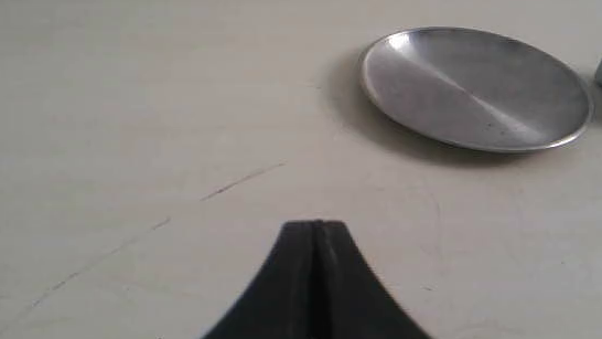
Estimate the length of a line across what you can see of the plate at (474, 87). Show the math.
Actual span ≈ 19.0 cm
Opposite edges: (362, 64), (590, 115)
Apparent span = √((590 − 362)² + (115 − 64)²) = 234 px
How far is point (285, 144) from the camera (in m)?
0.417
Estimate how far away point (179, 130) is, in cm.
42.4
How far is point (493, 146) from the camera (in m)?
0.410
